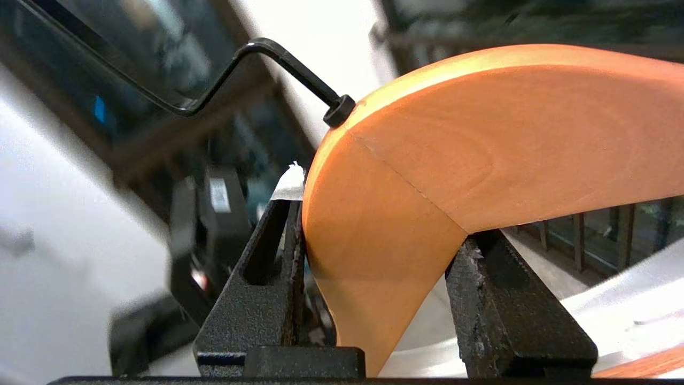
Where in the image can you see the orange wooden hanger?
(480, 155)

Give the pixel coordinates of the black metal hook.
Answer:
(262, 46)

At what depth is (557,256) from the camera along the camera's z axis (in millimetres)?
1166

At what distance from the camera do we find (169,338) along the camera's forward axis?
61.4 centimetres

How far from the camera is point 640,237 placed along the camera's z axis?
2.763 feet
